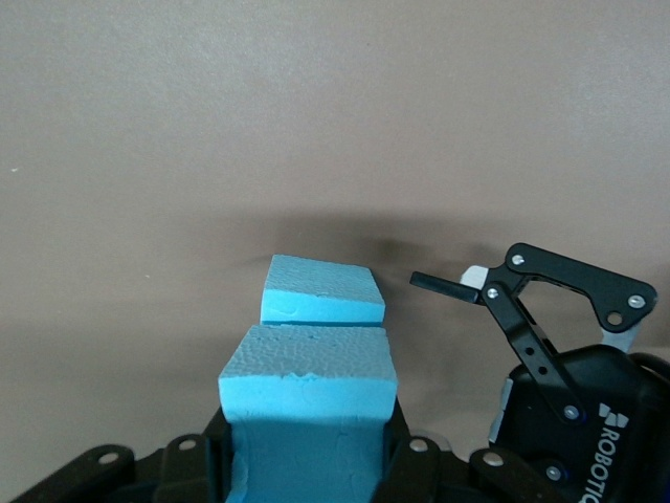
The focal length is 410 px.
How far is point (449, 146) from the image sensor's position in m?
0.236

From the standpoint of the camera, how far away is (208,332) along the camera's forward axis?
10.05 inches

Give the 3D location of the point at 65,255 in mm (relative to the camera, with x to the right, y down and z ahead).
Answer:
(-158, -1, 234)

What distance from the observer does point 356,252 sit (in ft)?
0.817

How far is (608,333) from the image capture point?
16.7 cm

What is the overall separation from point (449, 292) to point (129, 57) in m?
0.204

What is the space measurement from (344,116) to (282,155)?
41mm

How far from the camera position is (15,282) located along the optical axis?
23.5 cm

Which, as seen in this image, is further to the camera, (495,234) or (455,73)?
(495,234)

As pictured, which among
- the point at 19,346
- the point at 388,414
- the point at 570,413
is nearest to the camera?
the point at 388,414

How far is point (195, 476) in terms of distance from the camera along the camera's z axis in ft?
0.314

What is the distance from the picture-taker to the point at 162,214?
9.14 inches

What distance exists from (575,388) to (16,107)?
0.299 meters

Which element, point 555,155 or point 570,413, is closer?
point 570,413

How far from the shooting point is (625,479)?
155mm

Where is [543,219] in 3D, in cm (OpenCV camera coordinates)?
(12.9, -2.3, 25.4)

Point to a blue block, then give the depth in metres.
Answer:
(310, 405), 0.125 metres

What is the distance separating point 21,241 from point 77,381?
0.094 metres

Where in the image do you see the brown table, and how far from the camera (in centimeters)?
(314, 115), 22.5 centimeters
